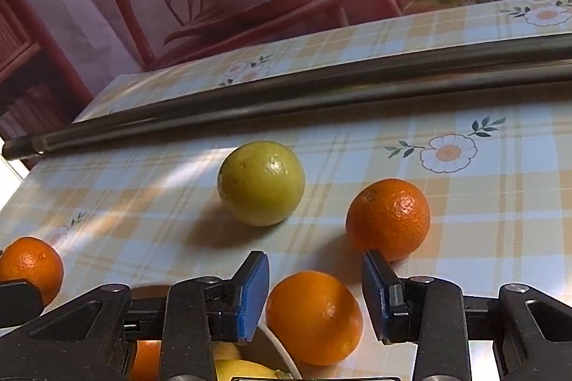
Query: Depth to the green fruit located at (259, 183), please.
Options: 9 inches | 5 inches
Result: 9 inches
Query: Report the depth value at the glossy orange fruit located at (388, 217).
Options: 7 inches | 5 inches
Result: 7 inches
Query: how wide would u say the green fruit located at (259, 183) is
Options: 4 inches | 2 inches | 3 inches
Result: 2 inches
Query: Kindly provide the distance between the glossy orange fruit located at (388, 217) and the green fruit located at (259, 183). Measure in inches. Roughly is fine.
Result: 3 inches
